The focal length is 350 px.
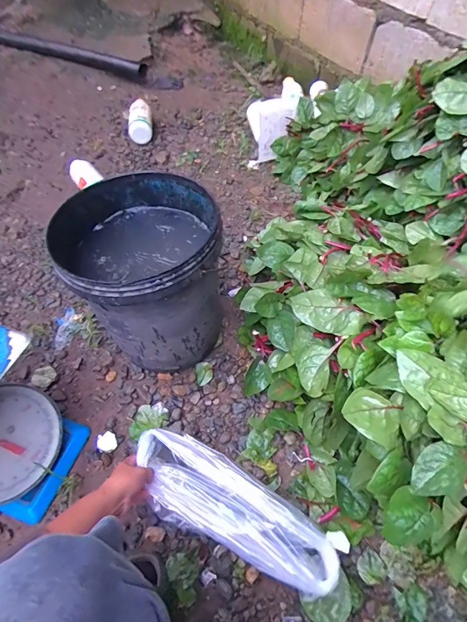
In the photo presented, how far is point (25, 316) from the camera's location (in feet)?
3.335

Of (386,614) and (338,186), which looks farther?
(338,186)

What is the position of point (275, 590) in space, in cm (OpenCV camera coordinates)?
(7.4, 49.8, 61.6)

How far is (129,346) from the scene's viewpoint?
738mm

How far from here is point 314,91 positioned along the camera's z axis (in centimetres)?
136.2

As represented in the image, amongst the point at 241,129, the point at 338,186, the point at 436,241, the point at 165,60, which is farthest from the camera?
the point at 165,60

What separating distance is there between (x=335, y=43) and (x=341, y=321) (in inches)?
50.66

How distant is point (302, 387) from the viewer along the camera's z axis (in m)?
0.672

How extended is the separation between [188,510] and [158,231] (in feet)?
1.796

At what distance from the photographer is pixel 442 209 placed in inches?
30.68

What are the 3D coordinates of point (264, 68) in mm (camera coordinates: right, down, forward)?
(146, -1157, 1651)

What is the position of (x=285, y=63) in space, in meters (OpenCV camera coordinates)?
(0.242, -1.160, 1.621)

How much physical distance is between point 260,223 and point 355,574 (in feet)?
3.027

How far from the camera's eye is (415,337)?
0.543 m

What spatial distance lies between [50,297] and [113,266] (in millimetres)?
430

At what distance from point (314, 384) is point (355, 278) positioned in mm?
223

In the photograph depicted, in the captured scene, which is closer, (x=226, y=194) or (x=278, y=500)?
(x=278, y=500)

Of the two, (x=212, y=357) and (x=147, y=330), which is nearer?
(x=147, y=330)

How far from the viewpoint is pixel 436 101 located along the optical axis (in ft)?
2.266

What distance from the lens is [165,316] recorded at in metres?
0.630

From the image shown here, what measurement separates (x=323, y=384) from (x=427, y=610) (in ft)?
1.342

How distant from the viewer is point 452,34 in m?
1.017

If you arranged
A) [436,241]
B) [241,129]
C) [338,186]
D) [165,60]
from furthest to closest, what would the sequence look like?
[165,60] → [241,129] → [338,186] → [436,241]
